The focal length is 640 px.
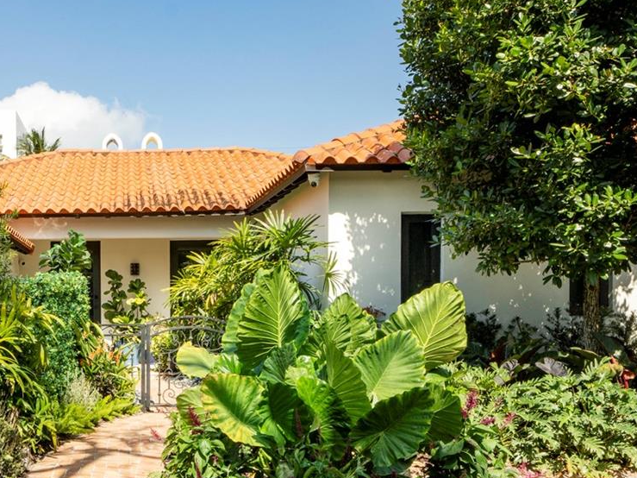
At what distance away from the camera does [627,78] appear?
7.16 metres

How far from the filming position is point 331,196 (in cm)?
1014

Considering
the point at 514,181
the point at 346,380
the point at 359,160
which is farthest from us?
the point at 359,160

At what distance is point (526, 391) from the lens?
24.3 feet

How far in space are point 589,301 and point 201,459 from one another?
248 inches

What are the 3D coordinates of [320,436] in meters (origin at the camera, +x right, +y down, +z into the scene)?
(0.00, 1.35, 4.28)

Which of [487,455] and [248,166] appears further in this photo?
[248,166]

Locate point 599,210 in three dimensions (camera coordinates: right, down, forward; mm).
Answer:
(2853, -247, 7151)

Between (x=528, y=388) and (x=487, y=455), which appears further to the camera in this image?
(x=528, y=388)

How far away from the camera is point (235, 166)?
17656mm

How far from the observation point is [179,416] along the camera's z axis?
5146 mm

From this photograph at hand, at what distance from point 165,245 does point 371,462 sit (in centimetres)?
1227

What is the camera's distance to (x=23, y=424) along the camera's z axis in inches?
270

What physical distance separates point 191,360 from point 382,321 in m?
5.23

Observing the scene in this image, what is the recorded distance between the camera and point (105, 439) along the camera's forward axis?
803 centimetres

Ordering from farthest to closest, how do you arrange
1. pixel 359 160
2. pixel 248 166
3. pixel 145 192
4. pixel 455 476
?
pixel 248 166, pixel 145 192, pixel 359 160, pixel 455 476

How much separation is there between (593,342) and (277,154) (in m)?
12.0

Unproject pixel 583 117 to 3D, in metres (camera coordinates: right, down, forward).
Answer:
(2.81, -1.27, 7.59)

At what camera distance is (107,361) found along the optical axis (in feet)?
33.3

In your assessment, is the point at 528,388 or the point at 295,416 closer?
the point at 295,416

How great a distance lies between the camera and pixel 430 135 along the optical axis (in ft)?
27.5

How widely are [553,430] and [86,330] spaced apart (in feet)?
22.8

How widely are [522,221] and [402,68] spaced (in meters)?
2.79
